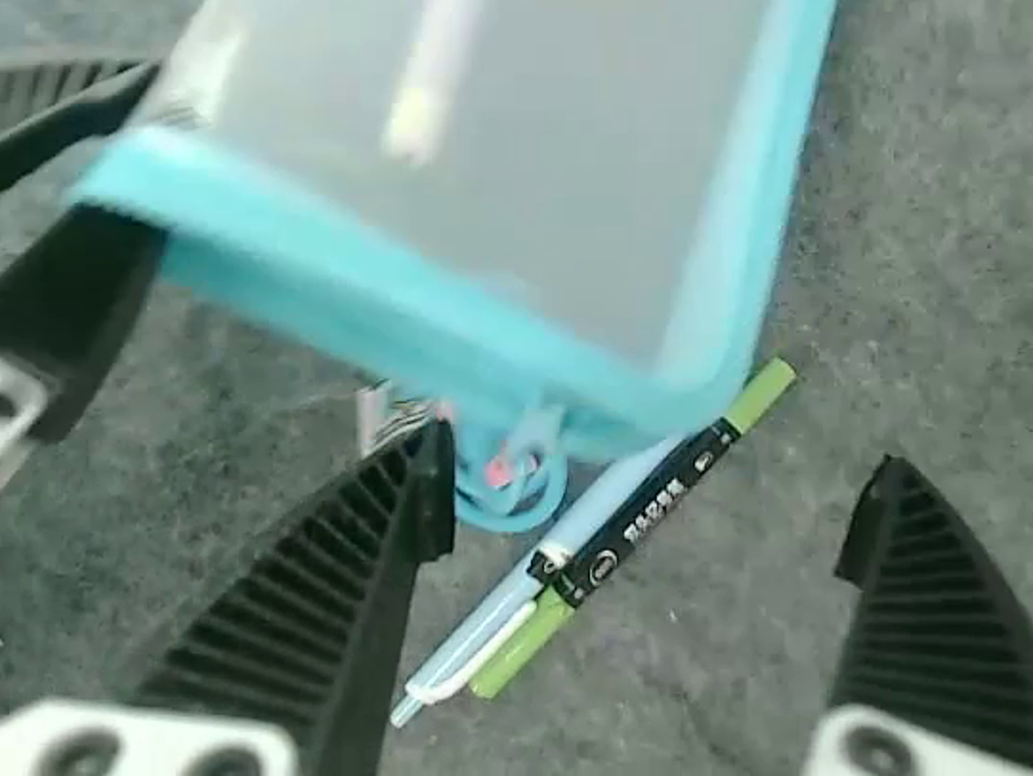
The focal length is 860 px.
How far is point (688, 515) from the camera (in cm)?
27.2
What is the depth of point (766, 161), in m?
0.19
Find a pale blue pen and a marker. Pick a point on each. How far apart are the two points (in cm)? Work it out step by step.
Pale blue pen: at (503, 612), depth: about 26.8 cm
Marker: at (592, 566), depth: about 26.7 cm
Gap in the image plane: about 3.1 cm
Depth gap = 26.8 - 26.7 = 0.1 cm
Straight-line distance = sqrt(gap in the image plane^2 + depth gap^2) = sqrt(3.1^2 + 0.1^2) = 3.1 cm
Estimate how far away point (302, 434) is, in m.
0.26
